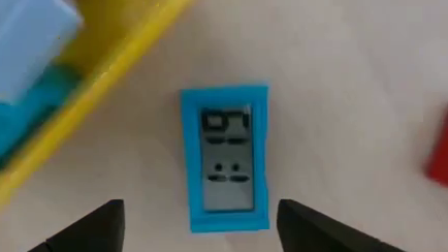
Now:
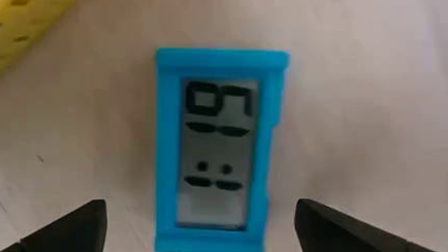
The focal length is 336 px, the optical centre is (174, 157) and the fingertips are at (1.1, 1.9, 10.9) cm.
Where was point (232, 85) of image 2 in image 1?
[232, 110]
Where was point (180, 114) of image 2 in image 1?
[199, 132]
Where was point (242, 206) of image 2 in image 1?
[249, 192]
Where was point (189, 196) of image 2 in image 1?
[212, 190]
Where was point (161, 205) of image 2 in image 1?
[192, 198]
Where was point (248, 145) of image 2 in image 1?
[248, 148]
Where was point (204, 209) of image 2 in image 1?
[224, 197]
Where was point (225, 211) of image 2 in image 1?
[238, 198]
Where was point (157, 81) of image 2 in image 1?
[181, 112]
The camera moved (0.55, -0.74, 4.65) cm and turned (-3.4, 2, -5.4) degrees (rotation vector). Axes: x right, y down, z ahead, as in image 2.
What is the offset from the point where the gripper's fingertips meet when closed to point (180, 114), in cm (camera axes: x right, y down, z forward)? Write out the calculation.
In image 1: (199, 132)
Lens distortion: small
With the camera's turn undone = (199, 132) rotated by (3.4, -2, 5.4) degrees = (191, 114)
Parallax in x = 191 − 180 = 11 px
Pixels from centre = 191 − 174 = 17 px
Depth = (focal length × move right − pixels from centre × move ahead) / parallax = (336 × 0.55 − 17 × 4.65) / 11 = (184.8 − 79.05) / 11 = 105.75 / 11 = 9.6 cm
Right of the camera = (x − centre x) × depth / focal length = (180 − 174) × 9.6 / 336 = 0.2 cm
Down from the camera = (y − centre y) × depth / focal length = (114 − 157) × 9.6 / 336 = -1.2 cm
From the fingertips = (right, down, depth) − fingertips = (0.2, -1.2, 9.6) − (1.1, 1.9, 10.9) = (-0.9, -3.1, -1.3) cm
Is that point where the fingertips would close? no
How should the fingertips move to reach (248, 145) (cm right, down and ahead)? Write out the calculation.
In image 1: (248, 148)
Lens distortion: small, but the point shifts too little to triangulate reliably
Estimated depth ≈ 10.4 cm
Right of the camera = (x − centre x) × depth / focal length = (248 − 174) × 10.4 / 336 = 2.3 cm
Down from the camera = (y − centre y) × depth / focal length = (145 − 157) × 10.4 / 336 = -0.4 cm
From the fingertips = (right, down, depth) − fingertips = (2.3, -0.4, 10.4) − (1.1, 1.9, 10.9) = (1.2, -2.3, -0.5) cm
Is that point where the fingertips would close? no
